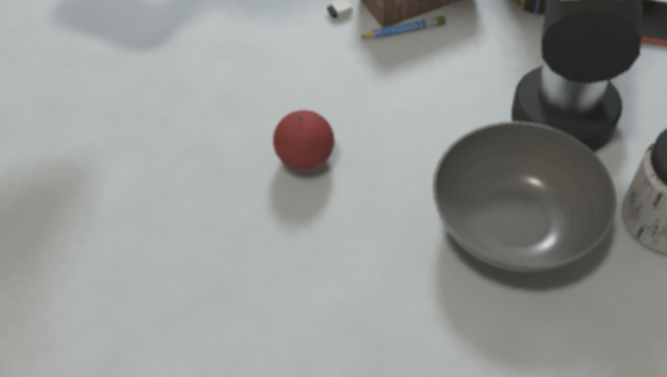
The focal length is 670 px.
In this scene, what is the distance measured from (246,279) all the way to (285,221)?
0.235 feet

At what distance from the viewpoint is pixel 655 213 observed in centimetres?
57.9

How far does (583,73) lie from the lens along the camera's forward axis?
60.4cm

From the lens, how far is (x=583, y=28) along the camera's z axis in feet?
1.856

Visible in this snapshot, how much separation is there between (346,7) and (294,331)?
17.08 inches

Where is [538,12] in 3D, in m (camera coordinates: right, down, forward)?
(0.253, -0.217, 0.814)

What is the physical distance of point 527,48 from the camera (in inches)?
31.06

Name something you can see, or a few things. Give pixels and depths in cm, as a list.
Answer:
- marker (405, 28): 81.3 cm

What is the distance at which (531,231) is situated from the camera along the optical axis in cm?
63.4

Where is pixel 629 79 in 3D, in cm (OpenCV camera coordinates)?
(33.6, -12.4, 74.7)

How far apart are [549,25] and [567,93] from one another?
9.6 centimetres

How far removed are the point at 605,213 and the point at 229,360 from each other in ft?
1.185

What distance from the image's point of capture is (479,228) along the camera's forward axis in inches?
25.20

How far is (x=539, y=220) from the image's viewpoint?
641 millimetres

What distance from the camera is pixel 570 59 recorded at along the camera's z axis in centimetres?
59.5
